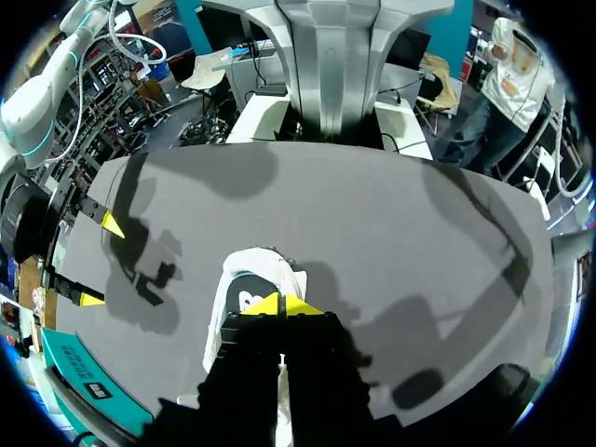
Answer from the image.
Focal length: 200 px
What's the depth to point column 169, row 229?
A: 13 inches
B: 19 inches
A
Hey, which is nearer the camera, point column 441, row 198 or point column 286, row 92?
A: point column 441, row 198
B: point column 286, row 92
A
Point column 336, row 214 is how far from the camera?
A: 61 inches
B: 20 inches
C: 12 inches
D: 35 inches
C
